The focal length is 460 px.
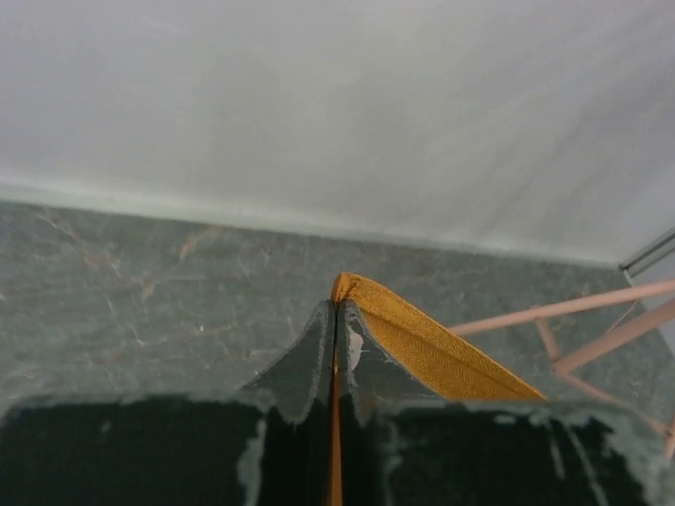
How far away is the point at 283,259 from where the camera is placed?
0.603 metres

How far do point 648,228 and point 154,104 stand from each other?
0.835 m

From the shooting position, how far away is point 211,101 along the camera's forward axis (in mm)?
485

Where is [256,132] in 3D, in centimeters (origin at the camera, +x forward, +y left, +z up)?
(52.5, 9.3, 13.9)

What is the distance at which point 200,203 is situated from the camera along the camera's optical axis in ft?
1.961

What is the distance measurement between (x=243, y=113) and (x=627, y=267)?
0.810 m

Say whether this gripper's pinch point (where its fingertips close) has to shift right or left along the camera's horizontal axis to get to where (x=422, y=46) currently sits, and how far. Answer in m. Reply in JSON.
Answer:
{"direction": "right", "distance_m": 0.088}

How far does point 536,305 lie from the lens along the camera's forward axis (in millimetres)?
729

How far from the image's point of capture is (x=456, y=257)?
0.726 m

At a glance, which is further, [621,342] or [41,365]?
[621,342]

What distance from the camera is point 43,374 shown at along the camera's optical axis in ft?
1.407

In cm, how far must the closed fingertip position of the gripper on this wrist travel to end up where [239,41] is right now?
37.5

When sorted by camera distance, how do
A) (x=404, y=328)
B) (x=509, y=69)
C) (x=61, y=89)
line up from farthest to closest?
(x=509, y=69), (x=61, y=89), (x=404, y=328)

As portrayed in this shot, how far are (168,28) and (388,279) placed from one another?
405 mm

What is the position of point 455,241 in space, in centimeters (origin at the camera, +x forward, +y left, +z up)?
(74.6, -19.3, 1.8)

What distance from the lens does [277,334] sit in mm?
539

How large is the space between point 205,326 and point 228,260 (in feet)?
0.312

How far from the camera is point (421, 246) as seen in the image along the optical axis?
712 millimetres

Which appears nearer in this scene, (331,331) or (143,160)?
(331,331)

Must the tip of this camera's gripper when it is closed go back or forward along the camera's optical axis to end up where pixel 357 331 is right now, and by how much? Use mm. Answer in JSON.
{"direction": "back", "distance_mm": 35}

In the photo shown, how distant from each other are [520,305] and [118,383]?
22.56 inches

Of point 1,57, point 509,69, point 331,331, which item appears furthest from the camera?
point 509,69

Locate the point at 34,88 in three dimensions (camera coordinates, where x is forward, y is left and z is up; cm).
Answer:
(44.5, 29.6, 16.1)

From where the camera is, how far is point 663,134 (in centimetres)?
62.3

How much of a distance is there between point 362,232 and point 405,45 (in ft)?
0.934

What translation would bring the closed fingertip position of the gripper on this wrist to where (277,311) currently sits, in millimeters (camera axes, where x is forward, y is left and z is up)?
(408, 72, -52)

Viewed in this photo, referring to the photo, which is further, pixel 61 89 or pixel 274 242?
pixel 274 242
